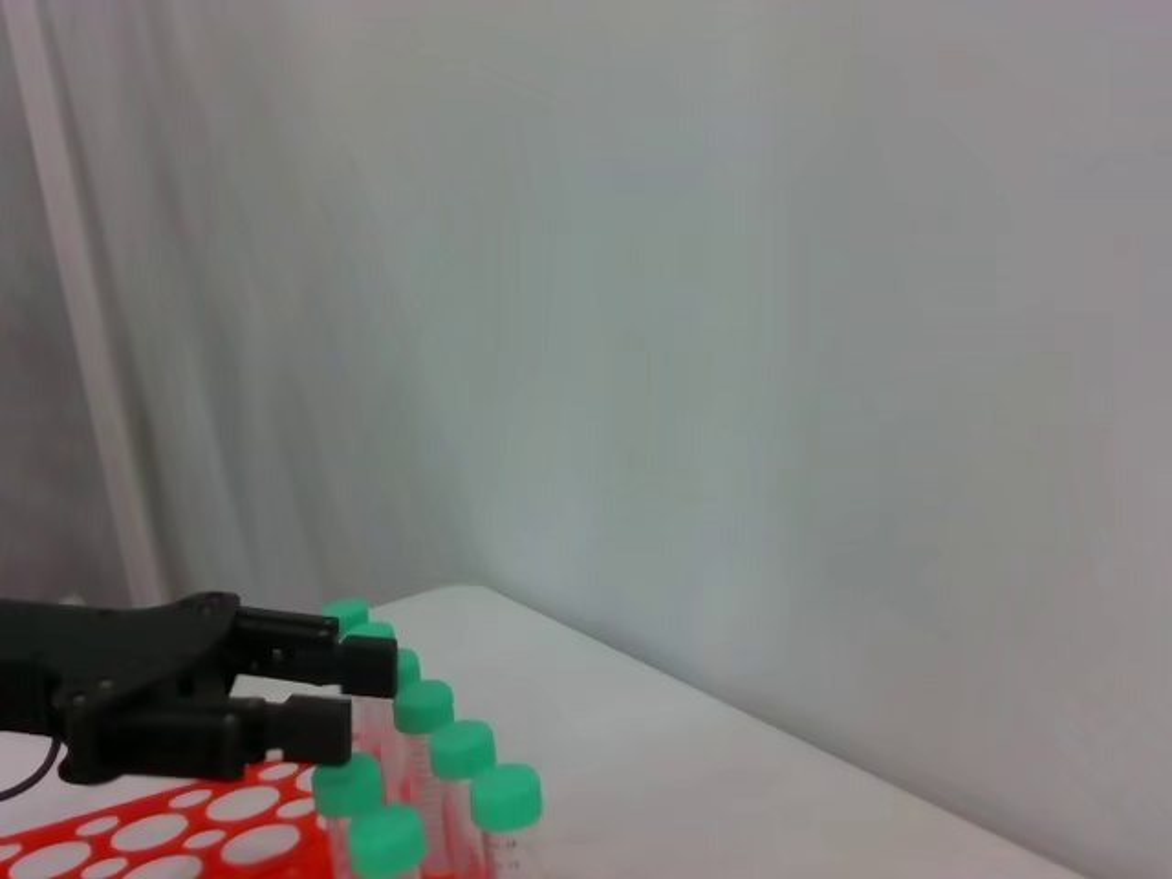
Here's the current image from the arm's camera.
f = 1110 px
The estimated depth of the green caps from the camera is 0.380 m.
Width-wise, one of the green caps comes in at 0.020 m.
